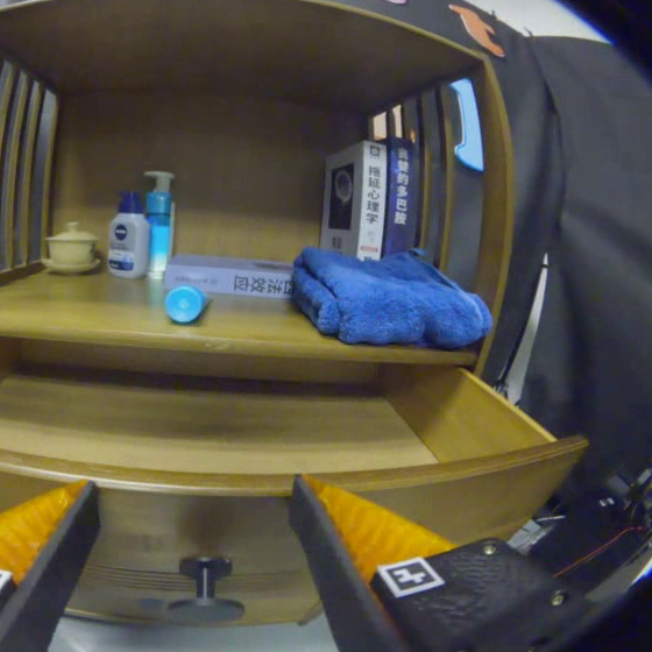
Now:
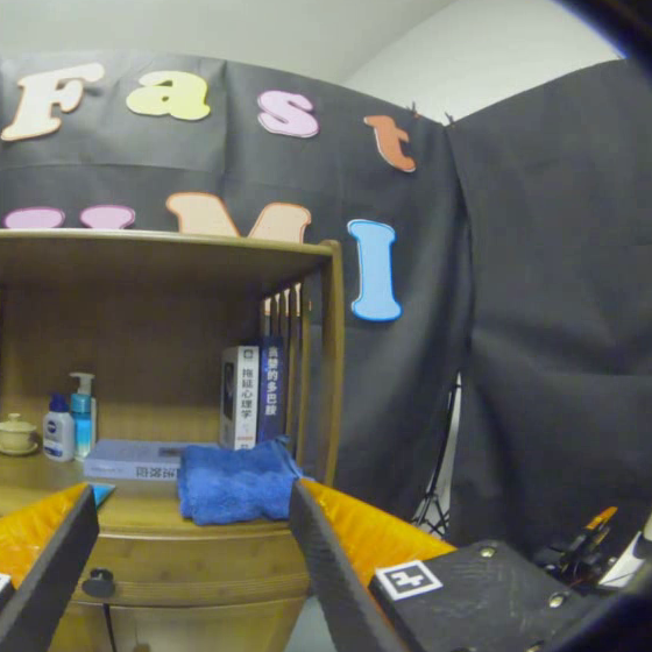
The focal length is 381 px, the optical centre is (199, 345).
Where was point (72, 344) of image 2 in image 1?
[146, 150]
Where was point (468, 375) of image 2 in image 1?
[555, 257]
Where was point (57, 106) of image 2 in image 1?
out of view
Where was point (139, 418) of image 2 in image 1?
[225, 235]
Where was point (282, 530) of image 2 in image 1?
[440, 357]
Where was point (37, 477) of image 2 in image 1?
[99, 297]
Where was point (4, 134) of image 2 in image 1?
out of view
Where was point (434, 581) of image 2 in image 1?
on the gripper
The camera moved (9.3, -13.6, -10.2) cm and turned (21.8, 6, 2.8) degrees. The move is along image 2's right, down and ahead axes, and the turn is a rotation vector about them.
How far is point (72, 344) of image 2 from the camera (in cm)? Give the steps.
Match in image 1: (146, 150)
Lens distortion: too large to triangulate
Depth by eye ≈ 74.4 cm
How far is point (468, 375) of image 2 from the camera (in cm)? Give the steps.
Match in image 1: (555, 257)
Lens distortion: too large to triangulate
Depth by eye ≈ 93.9 cm
